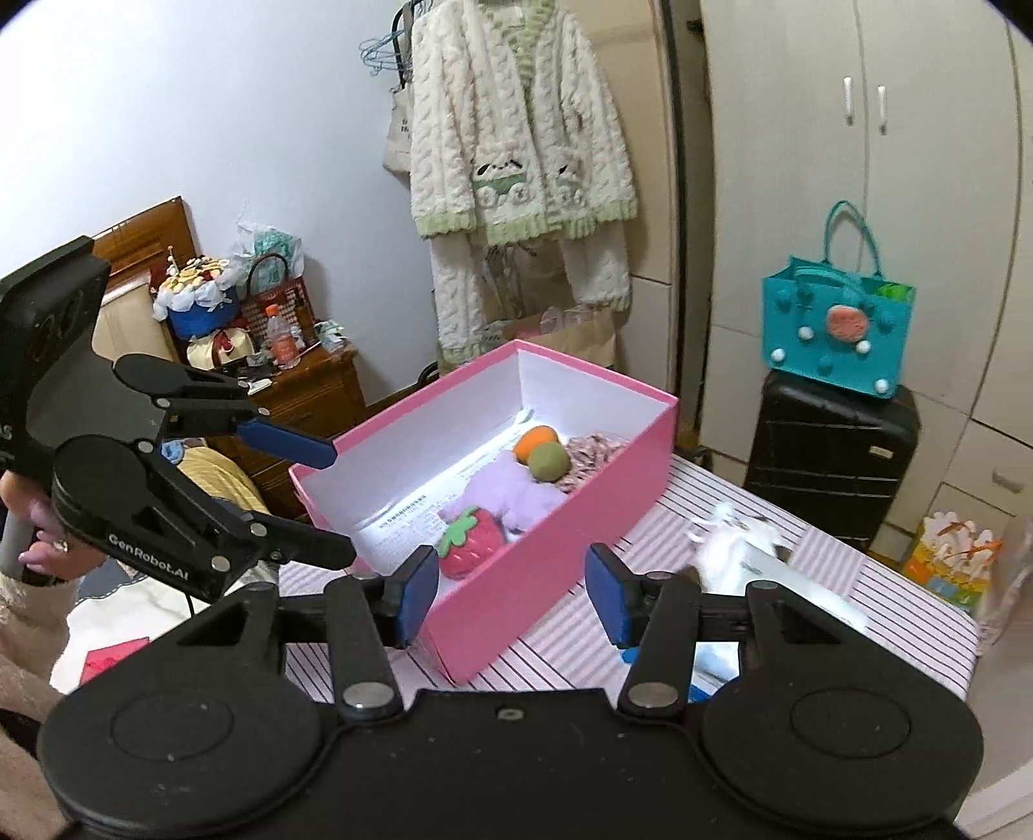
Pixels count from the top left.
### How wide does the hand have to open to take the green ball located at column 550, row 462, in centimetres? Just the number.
3.9

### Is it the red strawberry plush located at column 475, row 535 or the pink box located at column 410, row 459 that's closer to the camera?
red strawberry plush

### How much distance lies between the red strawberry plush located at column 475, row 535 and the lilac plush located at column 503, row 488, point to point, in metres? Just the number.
0.062

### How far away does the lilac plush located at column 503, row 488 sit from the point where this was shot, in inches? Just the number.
17.6

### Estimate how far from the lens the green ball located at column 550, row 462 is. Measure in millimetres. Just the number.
462

